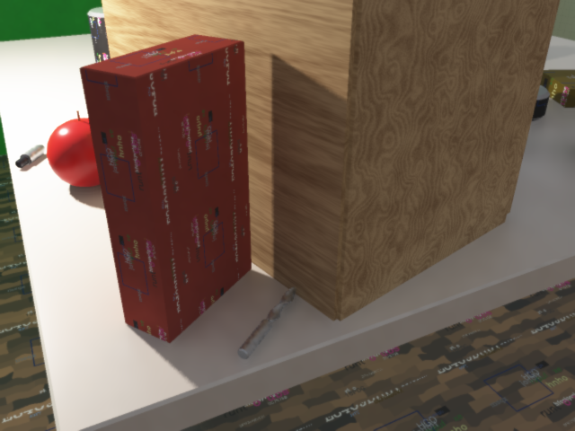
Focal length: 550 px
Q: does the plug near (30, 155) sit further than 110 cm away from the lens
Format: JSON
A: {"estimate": false}
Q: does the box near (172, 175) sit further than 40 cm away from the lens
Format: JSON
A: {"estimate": false}
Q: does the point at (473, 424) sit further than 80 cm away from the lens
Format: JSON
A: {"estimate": true}
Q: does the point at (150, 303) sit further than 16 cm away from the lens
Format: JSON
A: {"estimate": true}
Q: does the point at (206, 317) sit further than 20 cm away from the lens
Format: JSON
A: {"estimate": true}
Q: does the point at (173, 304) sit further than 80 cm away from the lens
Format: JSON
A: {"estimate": false}
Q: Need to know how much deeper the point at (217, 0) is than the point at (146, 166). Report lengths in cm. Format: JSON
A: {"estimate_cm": 6.8}
